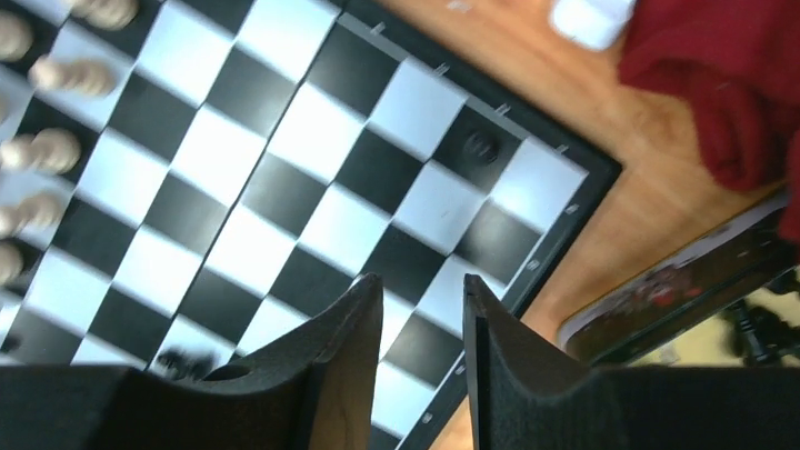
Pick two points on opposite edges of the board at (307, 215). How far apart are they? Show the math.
True size ≈ 24.7 cm
Endpoints: (8, 116), (536, 292)
Size in pixels = √((536 − 8)² + (292 − 116)²) = 557 px
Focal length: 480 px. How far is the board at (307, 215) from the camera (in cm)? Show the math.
Distance from the camera = focal length × true size ÷ size in pixels = 480 × 24.7 ÷ 557 = 21.3 cm
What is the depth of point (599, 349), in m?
0.212
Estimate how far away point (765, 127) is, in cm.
18.8
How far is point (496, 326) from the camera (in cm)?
9.7
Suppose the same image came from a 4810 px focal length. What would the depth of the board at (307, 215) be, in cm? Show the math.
Distance from the camera = focal length × true size ÷ size in pixels = 4810 × 24.7 ÷ 557 = 213.3 cm
